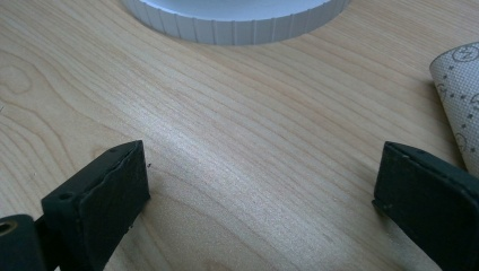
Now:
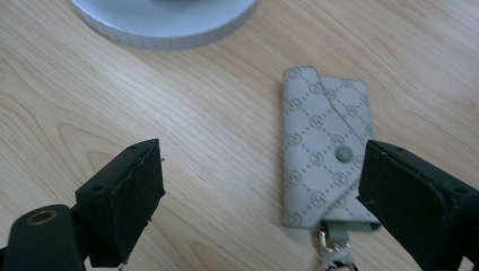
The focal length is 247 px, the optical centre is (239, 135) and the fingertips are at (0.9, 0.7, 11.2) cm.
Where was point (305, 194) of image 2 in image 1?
out of view
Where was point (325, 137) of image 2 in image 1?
out of view
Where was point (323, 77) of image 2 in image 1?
out of view
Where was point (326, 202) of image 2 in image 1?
out of view
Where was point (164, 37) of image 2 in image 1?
[245, 21]
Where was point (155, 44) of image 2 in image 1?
[230, 34]
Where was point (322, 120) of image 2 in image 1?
out of view
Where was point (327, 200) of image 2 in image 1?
out of view
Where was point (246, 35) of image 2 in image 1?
[351, 21]
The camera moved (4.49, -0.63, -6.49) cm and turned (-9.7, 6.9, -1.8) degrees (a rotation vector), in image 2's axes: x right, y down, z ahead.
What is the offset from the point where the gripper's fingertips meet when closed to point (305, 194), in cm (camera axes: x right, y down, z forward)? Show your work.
Match in image 1: out of view, so can't triangulate
Depth ≈ 14.2 cm
Right of the camera = (x - centre x) · depth / focal length = (305 - 239) · 14.2 / 247 = 3.8 cm
Down from the camera = (y - centre y) · depth / focal length = (194 - 135) · 14.2 / 247 = 3.4 cm
Offset = (right, down, depth) - fingertips = (3.8, 3.4, 14.2) - (0.9, 0.7, 11.2) = (2.9, 2.7, 3.0) cm
Would closing now pinch that exact spot? no
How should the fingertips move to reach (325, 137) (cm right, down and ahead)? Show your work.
Match in image 1: out of view, so can't triangulate
Depth ≈ 15.4 cm
Right of the camera = (x - centre x) · depth / focal length = (325 - 239) · 15.4 / 247 = 5.4 cm
Down from the camera = (y - centre y) · depth / focal length = (137 - 135) · 15.4 / 247 = 0.1 cm
Offset = (right, down, depth) - fingertips = (5.4, 0.1, 15.4) - (0.9, 0.7, 11.2) = (4.5, -0.6, 4.2) cm
Would closing now pinch that exact spot? no
